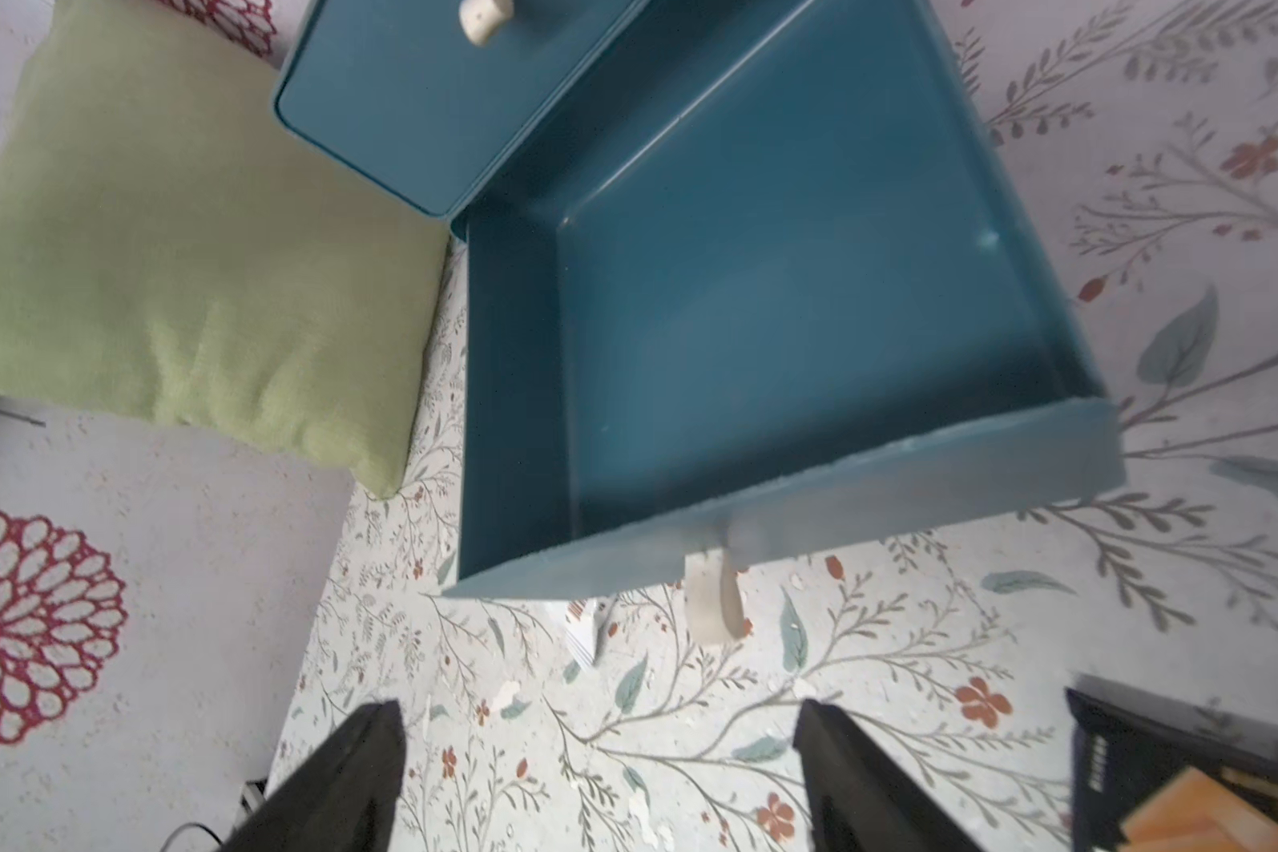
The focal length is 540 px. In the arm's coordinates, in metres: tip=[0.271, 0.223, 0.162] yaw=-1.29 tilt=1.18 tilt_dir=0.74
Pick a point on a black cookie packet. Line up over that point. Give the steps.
Black cookie packet: at (1209, 833)
Spot straight below the gripper: (925, 748)
Gap right in the picture ≈ 0.064 m
Gap up in the picture ≈ -0.017 m
Picture right, in the arm's axes = (cos(yaw), sin(yaw)) = (cos(-1.29), sin(-1.29)) = (0.277, -0.961)
Picture up, in the arm's axes = (-sin(yaw), cos(yaw)) = (0.961, 0.277)
Move = gap right · picture right + gap up · picture up = 0.064 · (0.277, -0.961) + (-0.017) · (0.961, 0.277) = (0.001, -0.066) m
Target = tip + move = (0.271, 0.223) + (0.001, -0.066) = (0.272, 0.157) m
Distance to move = √(0.001² + (-0.066)²) = 0.066 m
Lined up before the move (within 0.02 m)? 0.066 ≥ 0.02, so no
